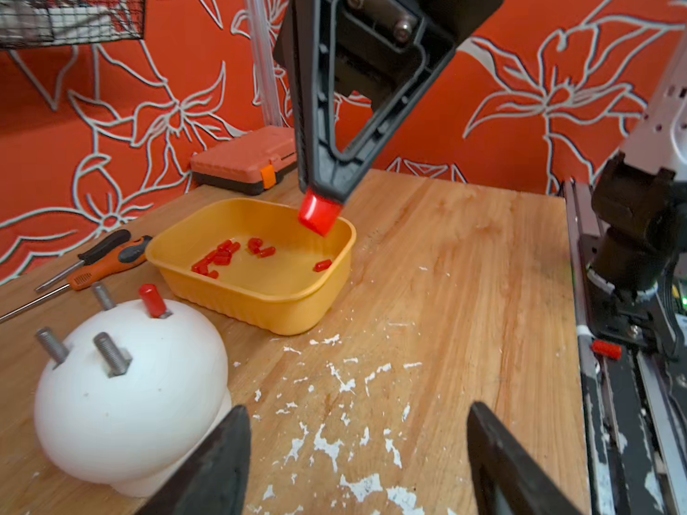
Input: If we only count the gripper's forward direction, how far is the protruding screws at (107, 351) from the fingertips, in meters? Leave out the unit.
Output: 0.075
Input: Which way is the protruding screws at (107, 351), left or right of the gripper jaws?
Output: left
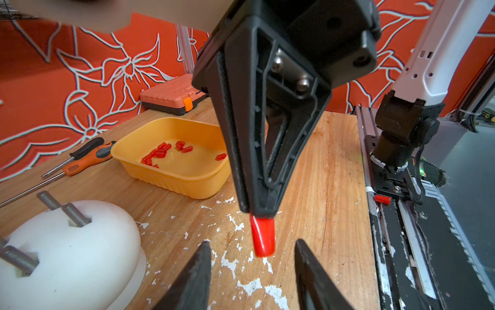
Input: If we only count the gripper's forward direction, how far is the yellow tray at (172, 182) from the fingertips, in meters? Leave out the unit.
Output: 0.190
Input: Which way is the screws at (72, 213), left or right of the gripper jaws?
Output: left
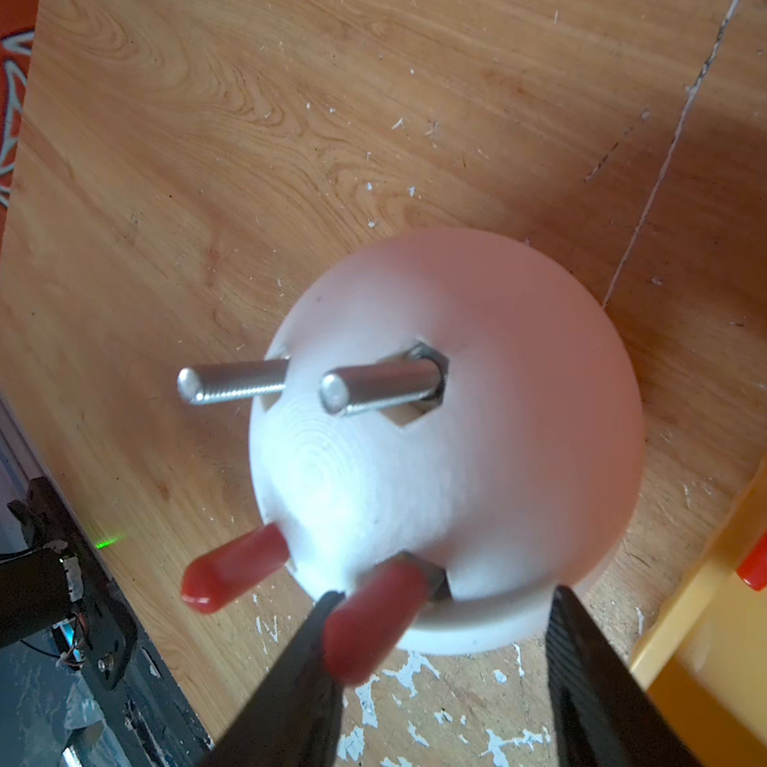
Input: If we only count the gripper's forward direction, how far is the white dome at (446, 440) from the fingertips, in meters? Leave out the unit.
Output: 0.012
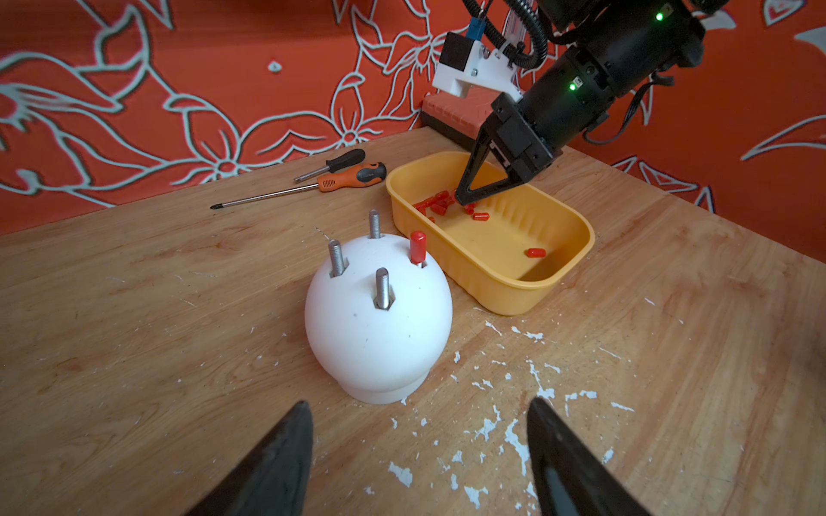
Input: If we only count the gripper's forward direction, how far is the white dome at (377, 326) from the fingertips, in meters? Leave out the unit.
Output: 0.081
